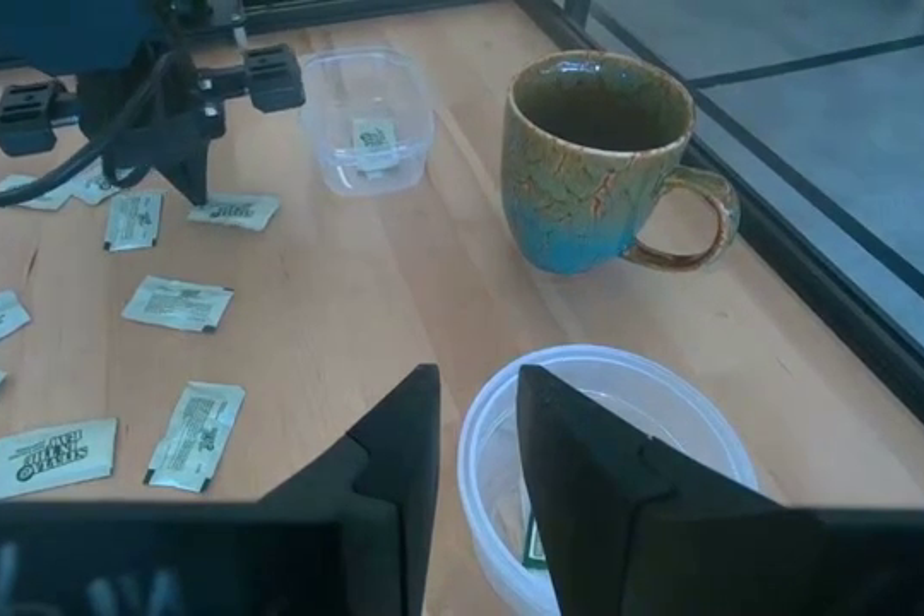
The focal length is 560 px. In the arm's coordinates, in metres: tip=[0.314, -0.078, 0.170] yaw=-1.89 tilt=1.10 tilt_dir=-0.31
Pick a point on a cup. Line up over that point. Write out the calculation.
Cup: at (599, 110)
Going straight down, the gripper lands: below the image
Offset right in the image ≈ 0.096 m
Offset up in the image ≈ 0.260 m
Image right, in the arm's axes = (cos(yaw), sin(yaw)) = (cos(-1.89), sin(-1.89)) = (-0.314, -0.949)
Image up, in the arm's axes = (-sin(yaw), cos(yaw)) = (0.949, -0.314)
Move = offset right · image right + offset up · image up = 0.096 · (-0.314, -0.949) + 0.260 · (0.949, -0.314) = (0.217, -0.173) m
Goal = tip + move = (0.314, -0.078) + (0.217, -0.173) = (0.531, -0.251) m
Length of the move = √(0.217² + (-0.173)²) = 0.278 m
Already lined up (within 0.02 m)? 0.278 ≥ 0.02, so no
